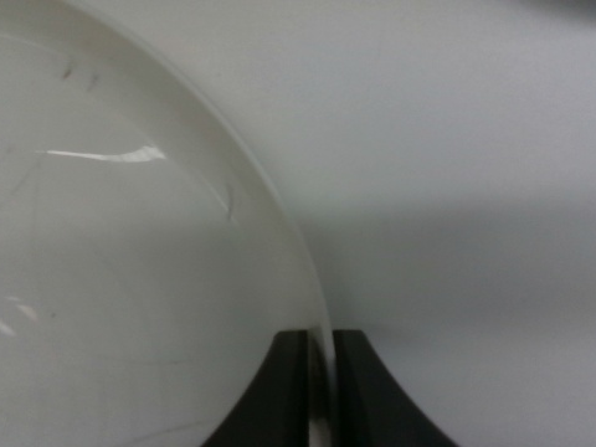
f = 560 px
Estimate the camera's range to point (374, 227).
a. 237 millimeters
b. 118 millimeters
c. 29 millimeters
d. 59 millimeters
b. 118 millimeters
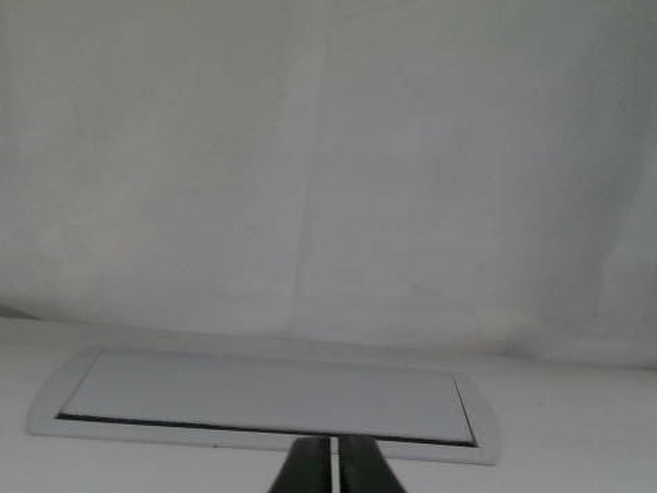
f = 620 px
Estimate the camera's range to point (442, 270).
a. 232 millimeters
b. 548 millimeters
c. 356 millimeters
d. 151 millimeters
b. 548 millimeters
